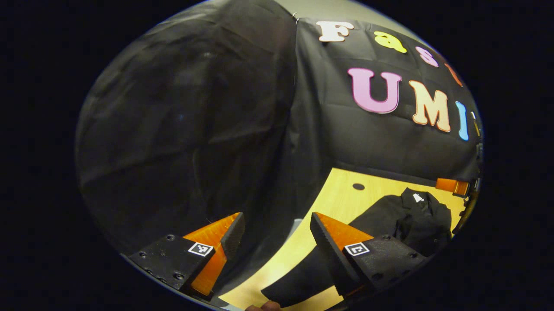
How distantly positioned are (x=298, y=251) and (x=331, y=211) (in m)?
0.164

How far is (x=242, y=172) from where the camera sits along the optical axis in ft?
1.396

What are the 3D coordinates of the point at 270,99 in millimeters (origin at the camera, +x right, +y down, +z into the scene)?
(-25, -279, 533)

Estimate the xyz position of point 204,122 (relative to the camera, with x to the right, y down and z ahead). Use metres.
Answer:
(-0.169, -0.093, 0.279)

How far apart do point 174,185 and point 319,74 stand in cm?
94.0

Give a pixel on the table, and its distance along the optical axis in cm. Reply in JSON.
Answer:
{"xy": [333, 203], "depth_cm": 35.4}

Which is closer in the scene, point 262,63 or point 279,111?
point 262,63

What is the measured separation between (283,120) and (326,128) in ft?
0.943

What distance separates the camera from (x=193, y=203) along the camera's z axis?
0.264 m

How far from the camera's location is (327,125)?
0.767 m

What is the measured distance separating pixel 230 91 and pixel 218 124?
0.377 feet

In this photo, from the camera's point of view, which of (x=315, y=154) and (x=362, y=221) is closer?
(x=362, y=221)

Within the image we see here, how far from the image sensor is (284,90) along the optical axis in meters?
0.637

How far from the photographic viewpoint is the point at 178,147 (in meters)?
0.228

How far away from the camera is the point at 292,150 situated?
84.0cm

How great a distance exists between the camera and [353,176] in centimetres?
50.9

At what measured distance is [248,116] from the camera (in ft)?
1.417

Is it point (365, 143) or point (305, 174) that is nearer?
point (365, 143)
